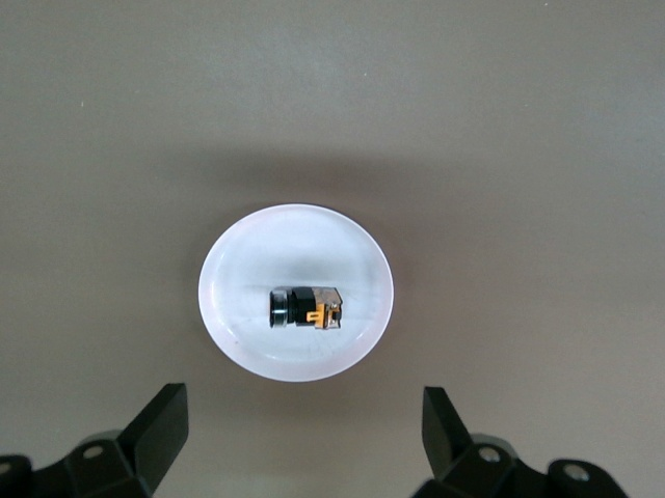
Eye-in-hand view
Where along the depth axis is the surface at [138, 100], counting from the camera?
I'd say 13.4in.
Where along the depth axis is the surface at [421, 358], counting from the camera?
I'd say 17.0in.
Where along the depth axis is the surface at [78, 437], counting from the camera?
I'd say 17.3in.
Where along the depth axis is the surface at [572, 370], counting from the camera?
I'd say 17.6in.
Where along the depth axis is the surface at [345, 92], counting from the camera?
I'd say 13.7in.
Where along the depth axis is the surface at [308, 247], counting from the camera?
I'd say 15.2in.
